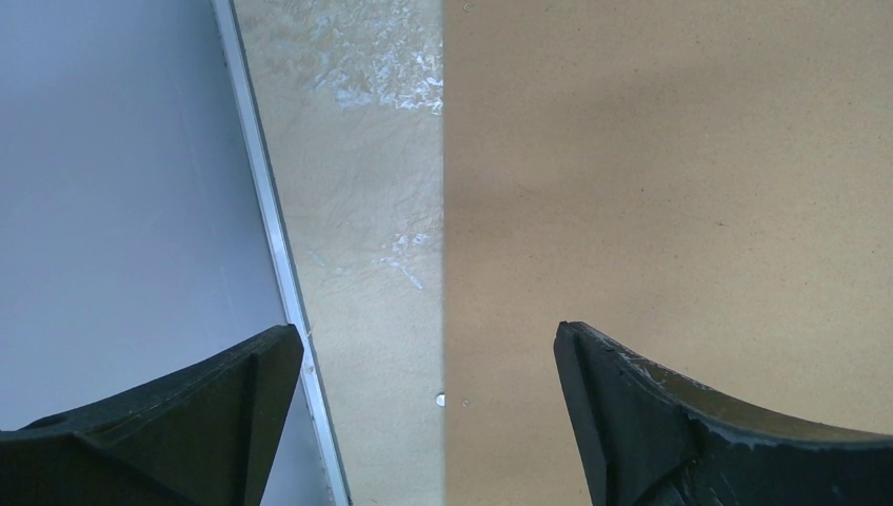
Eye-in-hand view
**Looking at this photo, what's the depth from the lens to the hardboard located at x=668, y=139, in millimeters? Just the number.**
241

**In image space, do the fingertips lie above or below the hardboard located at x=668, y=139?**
below

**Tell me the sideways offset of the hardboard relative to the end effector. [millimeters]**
right 123

